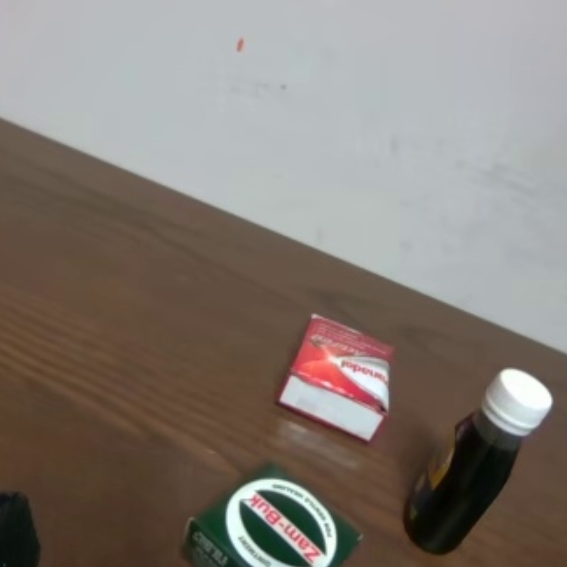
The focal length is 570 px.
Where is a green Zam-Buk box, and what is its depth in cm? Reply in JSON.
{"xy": [270, 545], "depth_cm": 25.6}
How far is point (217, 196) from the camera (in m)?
0.610
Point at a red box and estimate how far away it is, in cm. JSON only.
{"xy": [335, 387], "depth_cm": 36.6}
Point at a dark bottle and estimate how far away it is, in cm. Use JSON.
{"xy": [459, 483], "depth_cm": 29.8}
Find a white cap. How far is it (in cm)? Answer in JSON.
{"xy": [518, 396], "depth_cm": 27.7}
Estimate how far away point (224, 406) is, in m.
0.365
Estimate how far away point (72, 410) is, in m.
0.321
